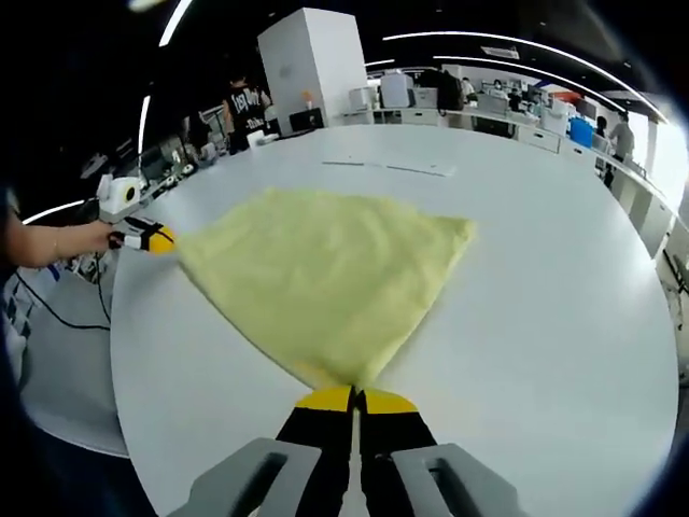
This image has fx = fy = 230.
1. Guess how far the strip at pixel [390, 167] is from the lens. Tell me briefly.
About 0.399 m from the camera.
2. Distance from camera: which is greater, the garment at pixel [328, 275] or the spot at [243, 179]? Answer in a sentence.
The spot at [243, 179] lies farther out.
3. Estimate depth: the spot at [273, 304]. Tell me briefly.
0.193 m from the camera.
